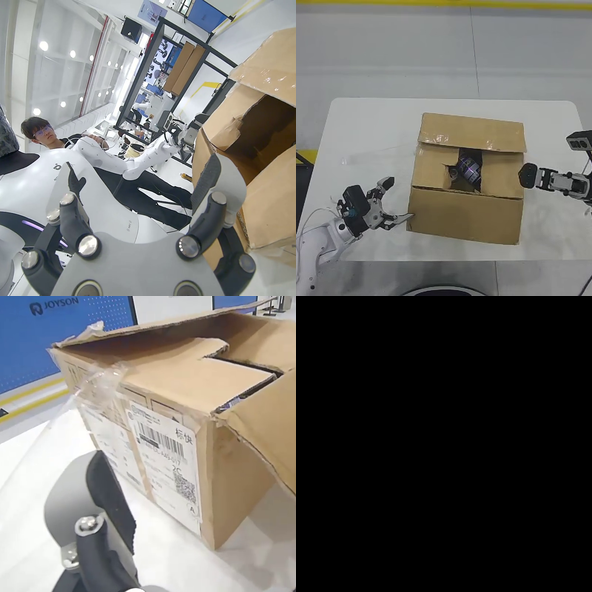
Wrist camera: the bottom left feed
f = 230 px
depth from camera for the box at (170, 383)
Answer in a sentence.
Answer:
The range from the camera to the box at (170, 383) is 17.0 centimeters.
Need depth of the spot at pixel (162, 353) from the camera. Answer in a sentence.
Answer:
Along the camera's viewing axis, the spot at pixel (162, 353) is 22.8 centimeters out.
From the camera, how far is the spot at pixel (104, 378)? Answer in a sentence.
Answer:
The camera sees the spot at pixel (104, 378) at a depth of 20.7 centimeters.
How far off is the box at (170, 383) from the spot at pixel (133, 310)? Answer in a sentence.
Answer:
The spot at pixel (133, 310) and the box at (170, 383) are 268.2 centimeters apart.
The spot at pixel (133, 310) vs the spot at pixel (20, 473): is the first one nearer the camera? Answer yes or no.
Answer:
no
Of the spot at pixel (48, 336) and the spot at pixel (161, 299), which one is farther from the camera? Answer in a sentence.
Answer:
When the spot at pixel (161, 299) and the spot at pixel (48, 336) are compared by camera distance, the farther is the spot at pixel (161, 299).
